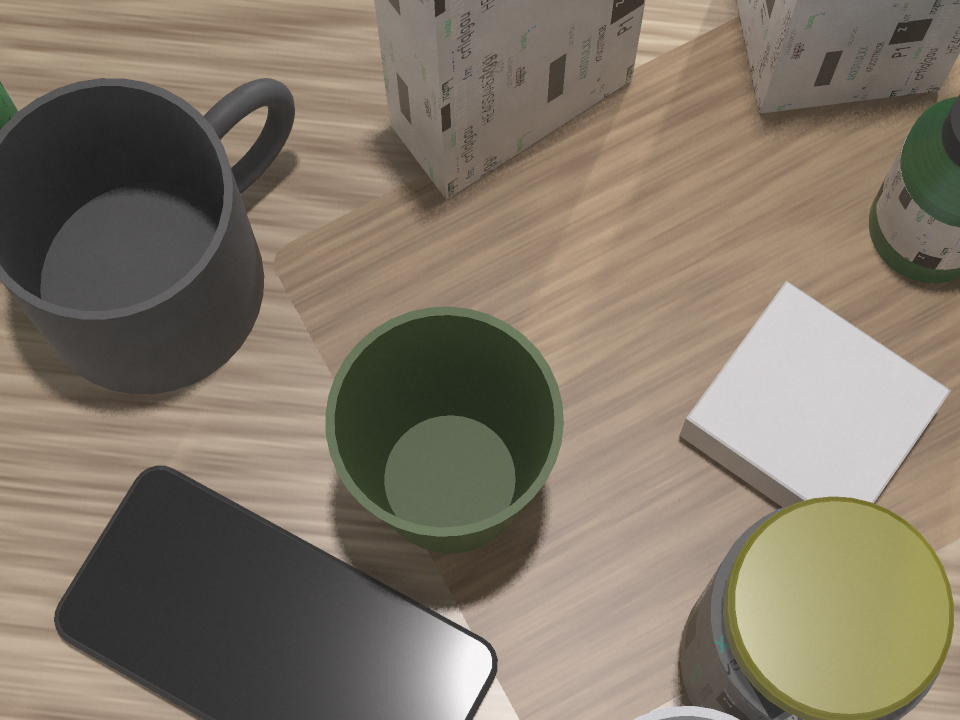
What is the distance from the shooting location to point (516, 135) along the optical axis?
2.251 feet

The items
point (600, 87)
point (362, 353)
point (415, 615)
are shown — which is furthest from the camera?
point (600, 87)

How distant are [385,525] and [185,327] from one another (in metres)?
0.105

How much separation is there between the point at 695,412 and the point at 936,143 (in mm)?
126

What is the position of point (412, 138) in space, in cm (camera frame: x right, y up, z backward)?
(-2.6, 8.5, -68.7)

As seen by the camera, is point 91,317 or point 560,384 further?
point 560,384

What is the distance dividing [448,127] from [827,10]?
0.140 meters

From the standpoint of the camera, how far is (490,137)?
26.42 inches

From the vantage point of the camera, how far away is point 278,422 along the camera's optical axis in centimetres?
67.3

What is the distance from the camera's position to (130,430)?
67.2 cm

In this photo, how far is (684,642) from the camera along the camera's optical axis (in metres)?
0.627

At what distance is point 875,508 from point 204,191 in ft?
0.962

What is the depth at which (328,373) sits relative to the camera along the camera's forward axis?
2.225 ft

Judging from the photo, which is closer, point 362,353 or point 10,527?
point 362,353

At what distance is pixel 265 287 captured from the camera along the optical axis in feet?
2.260

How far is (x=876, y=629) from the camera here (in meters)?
0.529

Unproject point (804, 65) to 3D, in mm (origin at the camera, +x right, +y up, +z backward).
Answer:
(121, 110, -672)

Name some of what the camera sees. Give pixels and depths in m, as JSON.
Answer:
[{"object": "jar", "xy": [820, 617], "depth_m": 0.530}, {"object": "mug", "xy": [136, 227], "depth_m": 0.692}]
